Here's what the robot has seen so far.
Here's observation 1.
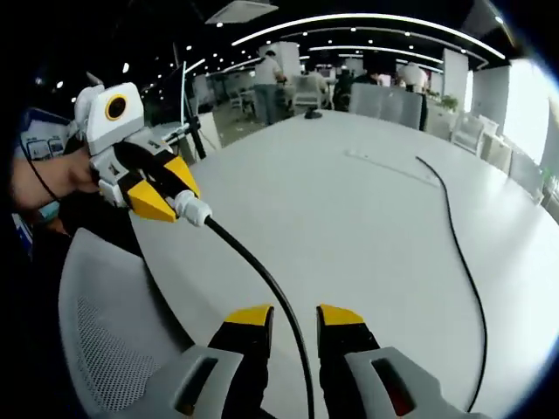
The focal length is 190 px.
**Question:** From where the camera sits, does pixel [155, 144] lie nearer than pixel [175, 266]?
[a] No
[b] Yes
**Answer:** b

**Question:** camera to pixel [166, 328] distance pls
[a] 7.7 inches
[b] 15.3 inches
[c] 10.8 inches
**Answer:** a

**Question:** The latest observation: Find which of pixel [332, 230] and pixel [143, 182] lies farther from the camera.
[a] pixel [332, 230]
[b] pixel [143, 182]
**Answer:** a

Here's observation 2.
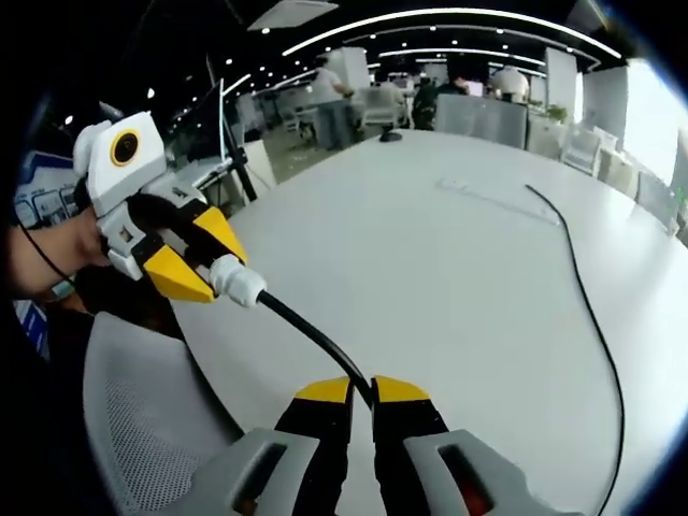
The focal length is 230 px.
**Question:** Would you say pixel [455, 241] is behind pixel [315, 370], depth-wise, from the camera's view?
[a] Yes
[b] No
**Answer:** a

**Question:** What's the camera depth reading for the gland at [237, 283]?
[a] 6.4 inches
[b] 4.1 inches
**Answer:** b

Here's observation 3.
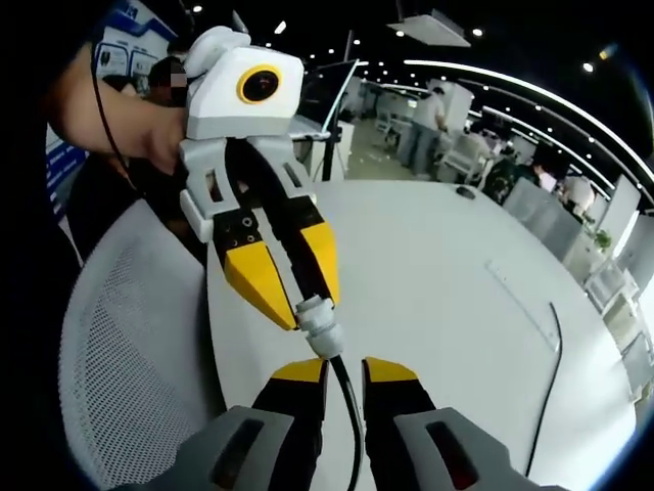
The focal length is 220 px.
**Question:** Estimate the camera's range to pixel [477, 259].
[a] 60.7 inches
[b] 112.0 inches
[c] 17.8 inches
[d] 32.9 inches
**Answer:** c

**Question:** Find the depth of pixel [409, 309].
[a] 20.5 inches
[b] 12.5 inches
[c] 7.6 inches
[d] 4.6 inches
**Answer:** b

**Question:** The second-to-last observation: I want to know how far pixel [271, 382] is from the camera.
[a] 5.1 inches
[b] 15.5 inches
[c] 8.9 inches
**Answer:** c

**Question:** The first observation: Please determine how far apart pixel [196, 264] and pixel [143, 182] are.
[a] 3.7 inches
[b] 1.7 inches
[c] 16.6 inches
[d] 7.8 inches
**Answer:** d

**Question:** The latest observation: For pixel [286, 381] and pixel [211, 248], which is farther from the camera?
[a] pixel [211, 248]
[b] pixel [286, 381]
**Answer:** a

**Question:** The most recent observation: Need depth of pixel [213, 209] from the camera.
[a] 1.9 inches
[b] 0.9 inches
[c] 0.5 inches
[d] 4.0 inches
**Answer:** d

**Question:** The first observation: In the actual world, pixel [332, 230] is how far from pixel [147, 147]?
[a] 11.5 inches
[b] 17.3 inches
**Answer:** a

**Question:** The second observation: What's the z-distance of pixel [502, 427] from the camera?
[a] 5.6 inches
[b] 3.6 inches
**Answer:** a

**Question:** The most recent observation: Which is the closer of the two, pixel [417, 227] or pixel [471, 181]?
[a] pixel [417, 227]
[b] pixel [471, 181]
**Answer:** a

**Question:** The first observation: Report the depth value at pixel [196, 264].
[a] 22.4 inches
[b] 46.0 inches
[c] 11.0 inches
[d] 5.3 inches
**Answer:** c

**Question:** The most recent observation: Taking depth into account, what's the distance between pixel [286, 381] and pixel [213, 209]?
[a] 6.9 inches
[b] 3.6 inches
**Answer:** b

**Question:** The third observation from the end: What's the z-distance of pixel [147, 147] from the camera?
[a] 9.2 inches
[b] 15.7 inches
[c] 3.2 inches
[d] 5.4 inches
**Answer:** d

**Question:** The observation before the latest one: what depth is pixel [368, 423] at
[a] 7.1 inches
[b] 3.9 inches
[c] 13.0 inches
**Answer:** a

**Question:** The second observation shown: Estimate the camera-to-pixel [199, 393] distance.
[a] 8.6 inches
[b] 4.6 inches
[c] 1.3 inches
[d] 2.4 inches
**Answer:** a

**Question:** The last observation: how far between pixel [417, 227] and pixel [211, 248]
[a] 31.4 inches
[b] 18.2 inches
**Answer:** b

